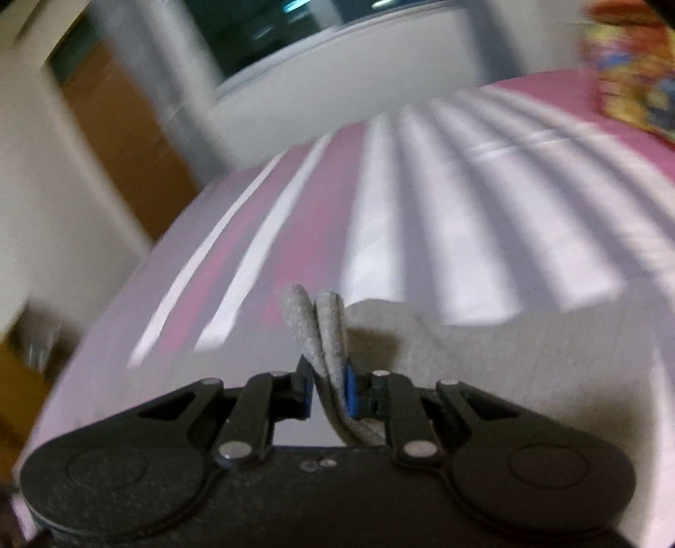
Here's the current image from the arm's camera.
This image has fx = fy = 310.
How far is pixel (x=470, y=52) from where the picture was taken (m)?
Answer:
1.25
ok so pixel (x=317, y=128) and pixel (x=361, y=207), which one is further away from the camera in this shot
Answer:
pixel (x=317, y=128)
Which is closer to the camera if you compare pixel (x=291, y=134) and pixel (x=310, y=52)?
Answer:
pixel (x=310, y=52)
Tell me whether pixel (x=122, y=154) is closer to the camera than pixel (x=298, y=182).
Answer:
no
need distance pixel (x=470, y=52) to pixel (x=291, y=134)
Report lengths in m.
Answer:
1.16
